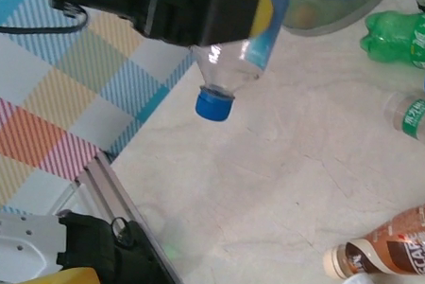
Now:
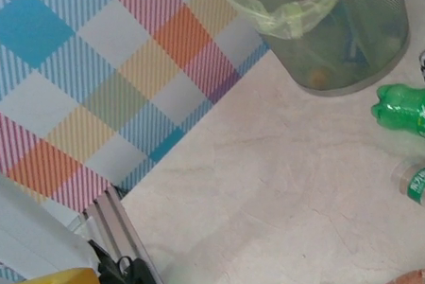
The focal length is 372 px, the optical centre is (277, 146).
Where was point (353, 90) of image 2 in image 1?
[341, 25]
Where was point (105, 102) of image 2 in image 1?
[80, 63]
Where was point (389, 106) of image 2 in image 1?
[379, 37]
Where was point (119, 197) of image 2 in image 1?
[109, 161]
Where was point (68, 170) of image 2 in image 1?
[52, 138]
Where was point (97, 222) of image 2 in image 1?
[89, 189]
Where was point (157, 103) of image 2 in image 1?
[137, 60]
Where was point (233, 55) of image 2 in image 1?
hidden
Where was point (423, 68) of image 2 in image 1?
out of view
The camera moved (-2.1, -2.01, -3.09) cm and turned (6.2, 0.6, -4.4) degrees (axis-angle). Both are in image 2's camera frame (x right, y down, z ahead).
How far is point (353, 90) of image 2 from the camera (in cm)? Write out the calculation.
In image 1: (341, 25)
Lens distortion: small
With the camera's turn undone = (341, 25) rotated by (-6.2, -0.6, 4.4) degrees = (343, 73)
Parallax in y = 73 - 90 = -17 px
Pixels from centre = 73 - 146 = -73 px
Depth = (focal length * move down - pixels from centre * move ahead) / parallax = (372 * (-2.01) - (-73) * (-3.09)) / (-17) = (-747.72 - 225.57) / (-17) = -973.29 / (-17) = 57.3 cm
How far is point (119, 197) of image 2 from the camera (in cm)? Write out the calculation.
In image 1: (109, 161)
Lens distortion: small
With the camera's turn undone = (109, 161) rotated by (-6.2, -0.6, 4.4) degrees = (101, 188)
Parallax in x = 101 - 119 = -18 px
Pixels from centre = 101 - 277 = -176 px
Depth = (focal length * move right - pixels from centre * move ahead) / parallax = (372 * (-2.1) - (-176) * (-3.09)) / (-18) = (-781.2 - 543.84) / (-18) = -1325.04 / (-18) = 73.6 cm
